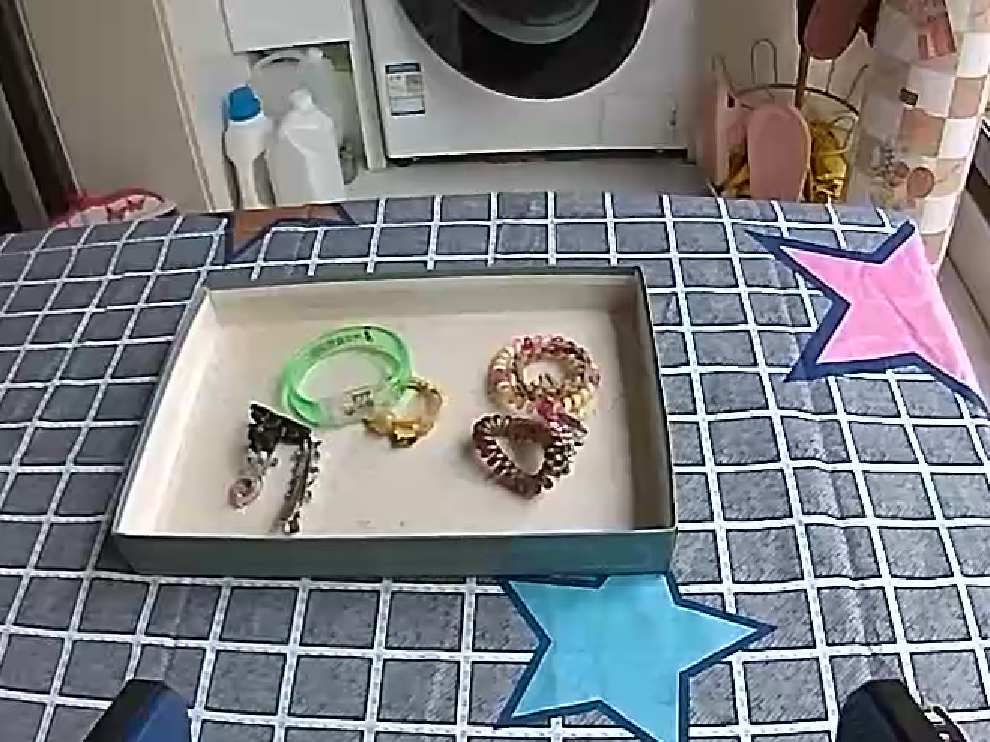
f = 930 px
Q: Tell me the width of the tray located at <395, 509> in the real world. Reply in plain English.
A: I'd put it at 30.2 centimeters.
Q: In the actual world, the blue star located at <628, 645> is how far from the tray located at <395, 509>? Reply in plain English.
A: Roughly 14.5 centimeters.
Q: what depth is the tray located at <395, 509> at
Reply in plain English.
A: Its depth is about 49.1 centimeters.
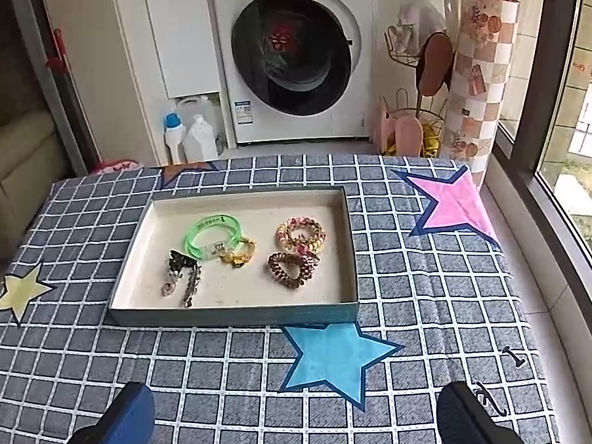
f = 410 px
Q: In the actual world, the tray located at <247, 295> is how far from the blue star located at <335, 354>? Reply in plain English.
A: Roughly 12.9 centimeters.
Q: what depth is the tray located at <247, 295> at
Reply in plain English.
A: Its depth is about 48.0 centimeters.
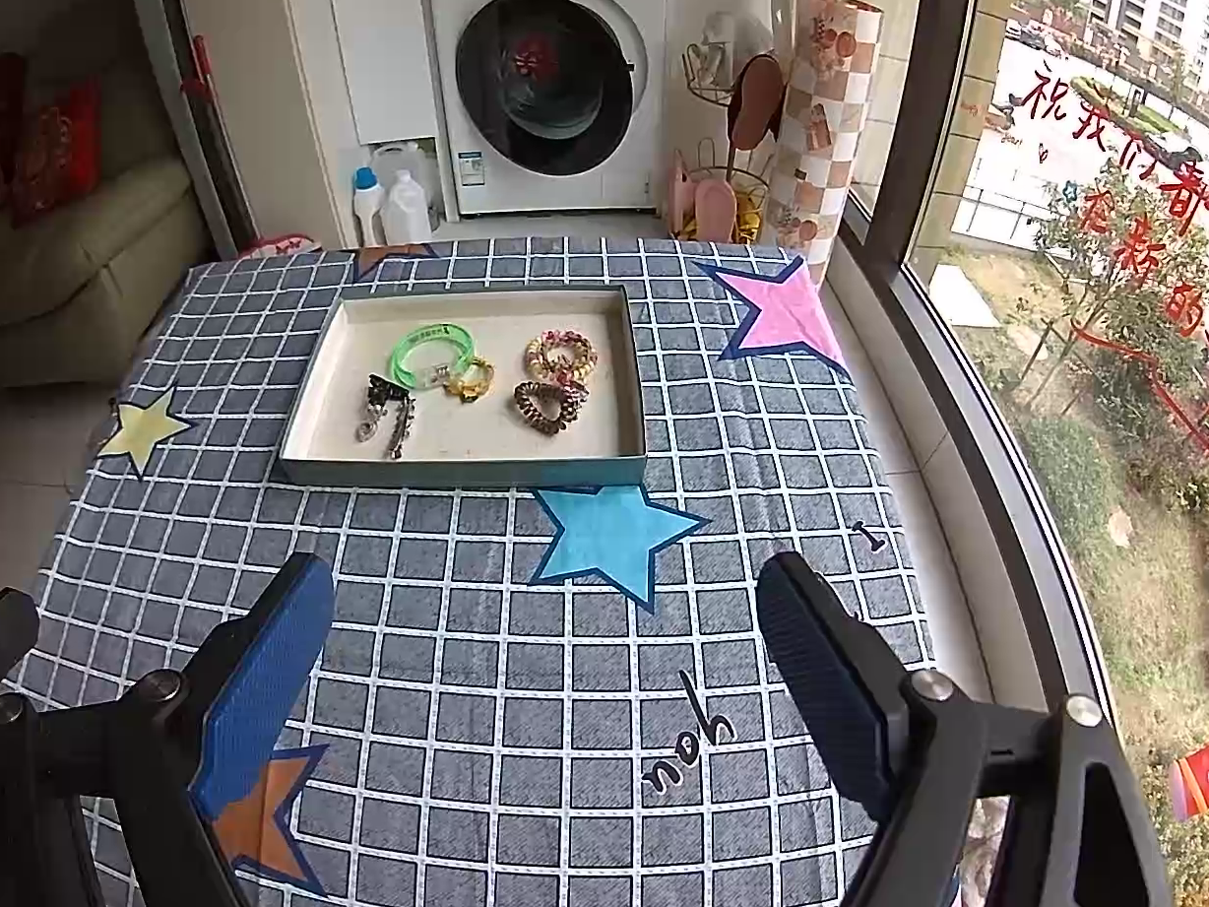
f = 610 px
Q: In the actual world, the blue star located at <615, 534> is how far from the tray located at <500, 454>? Reply in plain English.
A: Roughly 11.4 centimeters.
Q: what depth is the tray located at <500, 454> at
Reply in plain English.
A: Its depth is about 48.3 centimeters.
